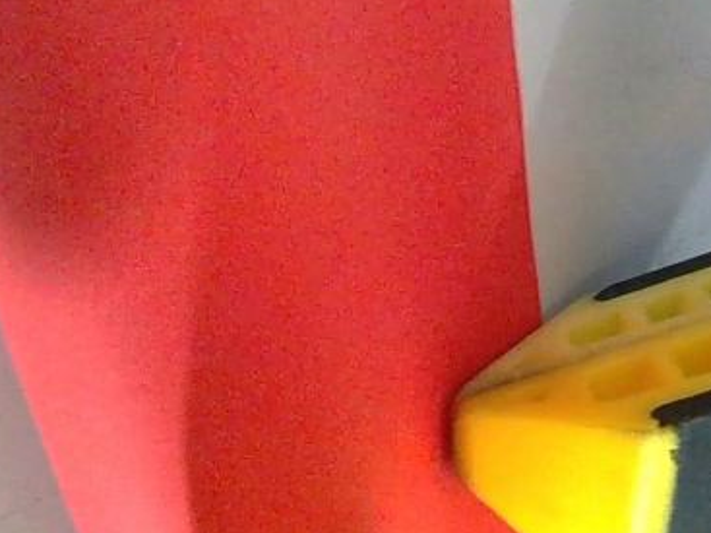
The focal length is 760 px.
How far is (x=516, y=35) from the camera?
125mm

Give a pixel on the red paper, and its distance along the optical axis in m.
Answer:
(221,150), 0.089 m

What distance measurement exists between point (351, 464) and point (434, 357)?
0.022m

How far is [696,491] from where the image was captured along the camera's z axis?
0.315 ft

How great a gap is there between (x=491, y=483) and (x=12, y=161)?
82mm

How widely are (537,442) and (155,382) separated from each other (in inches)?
2.16

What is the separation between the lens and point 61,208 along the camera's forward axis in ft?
0.257

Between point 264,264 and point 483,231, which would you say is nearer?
point 264,264

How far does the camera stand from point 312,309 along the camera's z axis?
102 millimetres

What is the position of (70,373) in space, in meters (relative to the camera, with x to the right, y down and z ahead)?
(-0.030, 0.011, 0.083)

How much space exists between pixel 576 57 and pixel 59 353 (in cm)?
10.1

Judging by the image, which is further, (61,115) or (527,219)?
(527,219)

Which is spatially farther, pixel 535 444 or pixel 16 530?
pixel 535 444

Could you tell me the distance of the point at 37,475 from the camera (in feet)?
0.275

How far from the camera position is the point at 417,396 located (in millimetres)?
119

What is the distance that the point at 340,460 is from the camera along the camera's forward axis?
110 millimetres

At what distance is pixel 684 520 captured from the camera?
9.8cm

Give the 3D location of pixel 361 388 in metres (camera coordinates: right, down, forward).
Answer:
(0.001, 0.018, 0.110)
